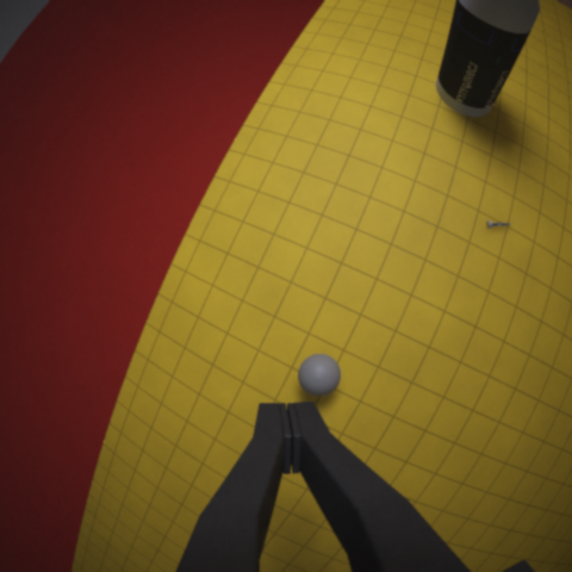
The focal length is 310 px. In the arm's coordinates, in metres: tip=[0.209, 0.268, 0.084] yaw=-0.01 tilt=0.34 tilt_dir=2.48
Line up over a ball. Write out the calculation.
Ball: at (319, 374)
Spot straight below the gripper: (313, 377)
Error right in the picture ≈ 0.005 m
Error up in the picture ≈ 0.002 m
Picture right, in the arm's axes = (cos(yaw), sin(yaw)) = (cos(-0.01), sin(-0.01)) = (1.000, -0.010)
Picture up, in the arm's axes = (-sin(yaw), cos(yaw)) = (0.010, 1.000)
Move = error right × picture right + error up × picture up = 0.005 × (1.000, -0.010) + 0.002 × (0.010, 1.000) = (0.005, 0.002) m
New position = tip + move = (0.209, 0.268) + (0.005, 0.002) = (0.214, 0.270) m
Distance to move = √(0.005² + 0.002²) = 0.005 m
Lined up already (within 0.02 m)? 0.005 < 0.02, so yes
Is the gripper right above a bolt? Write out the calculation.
Bolt: at (495, 224)
Spot straight below the gripper: (313, 377)
Error right in the picture ≈ 0.166 m
Error up in the picture ≈ 0.119 m
Picture right, in the arm's axes = (cos(yaw), sin(yaw)) = (cos(-0.01), sin(-0.01)) = (1.000, -0.010)
Picture up, in the arm's axes = (-sin(yaw), cos(yaw)) = (0.010, 1.000)
Move = error right × picture right + error up × picture up = 0.166 × (1.000, -0.010) + 0.119 × (0.010, 1.000) = (0.167, 0.117) m
New position = tip + move = (0.209, 0.268) + (0.167, 0.117) = (0.376, 0.385) m
Distance to move = √(0.167² + 0.117²) = 0.204 m
Lined up (within 0.02 m)? 0.204 ≥ 0.02, so no
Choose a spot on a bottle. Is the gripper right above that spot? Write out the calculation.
Bottle: at (483, 51)
Spot straight below the gripper: (313, 377)
Error right in the picture ≈ 0.160 m
Error up in the picture ≈ 0.243 m
Picture right, in the arm's axes = (cos(yaw), sin(yaw)) = (cos(-0.01), sin(-0.01)) = (1.000, -0.010)
Picture up, in the arm's axes = (-sin(yaw), cos(yaw)) = (0.010, 1.000)
Move = error right × picture right + error up × picture up = 0.160 × (1.000, -0.010) + 0.243 × (0.010, 1.000) = (0.162, 0.241) m
New position = tip + move = (0.209, 0.268) + (0.162, 0.241) = (0.371, 0.509) m
Distance to move = √(0.162² + 0.241²) = 0.290 m
Lined up (within 0.02 m)? 0.290 ≥ 0.02, so no
